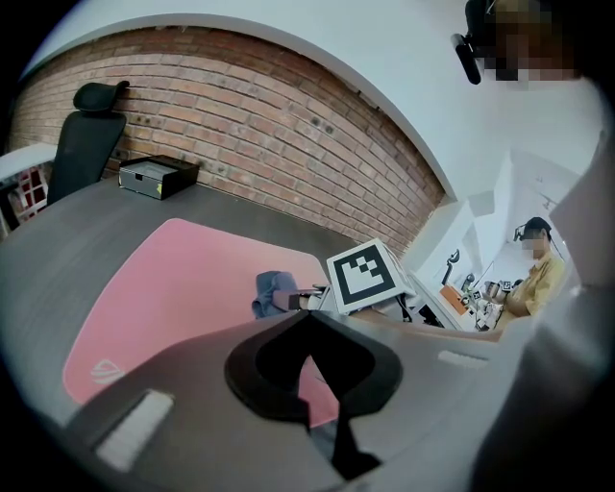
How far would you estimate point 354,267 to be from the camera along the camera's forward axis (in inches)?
5.79

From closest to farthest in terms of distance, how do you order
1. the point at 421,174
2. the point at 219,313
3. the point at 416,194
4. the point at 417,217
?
the point at 219,313
the point at 421,174
the point at 416,194
the point at 417,217

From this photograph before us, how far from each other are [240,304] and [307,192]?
1.932ft

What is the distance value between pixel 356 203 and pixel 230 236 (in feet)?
2.19

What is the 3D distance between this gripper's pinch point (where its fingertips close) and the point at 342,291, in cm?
3.9

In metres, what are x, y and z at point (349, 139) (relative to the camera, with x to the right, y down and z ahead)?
(0.188, -0.485, 0.589)

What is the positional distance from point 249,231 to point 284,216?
268 millimetres

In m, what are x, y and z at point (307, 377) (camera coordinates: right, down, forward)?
(-0.002, 0.197, 0.166)

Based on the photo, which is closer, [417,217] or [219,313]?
[219,313]

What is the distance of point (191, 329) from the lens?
0.486 ft

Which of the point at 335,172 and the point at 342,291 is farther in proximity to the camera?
the point at 335,172

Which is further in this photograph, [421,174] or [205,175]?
[421,174]

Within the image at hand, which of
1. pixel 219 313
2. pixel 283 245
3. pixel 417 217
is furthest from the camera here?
pixel 417 217

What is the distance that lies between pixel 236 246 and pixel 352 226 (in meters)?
0.69

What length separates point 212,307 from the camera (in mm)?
191

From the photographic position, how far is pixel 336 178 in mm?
680

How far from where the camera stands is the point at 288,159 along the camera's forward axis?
58.6cm

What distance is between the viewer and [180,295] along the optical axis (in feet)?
0.57

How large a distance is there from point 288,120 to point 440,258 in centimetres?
147.8

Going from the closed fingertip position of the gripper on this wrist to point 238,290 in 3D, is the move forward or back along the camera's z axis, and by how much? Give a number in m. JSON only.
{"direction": "forward", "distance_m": 0.132}

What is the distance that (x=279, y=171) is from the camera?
23.73 inches

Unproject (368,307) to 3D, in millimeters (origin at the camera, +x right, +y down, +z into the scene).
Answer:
(63, 69, 141)

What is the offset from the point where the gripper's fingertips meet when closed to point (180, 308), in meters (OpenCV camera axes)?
(-0.196, 0.044, 0.049)

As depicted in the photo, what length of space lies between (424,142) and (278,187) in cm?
77.1

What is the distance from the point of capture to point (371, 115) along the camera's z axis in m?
0.54

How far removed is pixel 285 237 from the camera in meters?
0.50

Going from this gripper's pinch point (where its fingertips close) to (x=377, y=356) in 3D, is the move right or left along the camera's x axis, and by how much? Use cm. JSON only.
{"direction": "right", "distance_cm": 2.1}
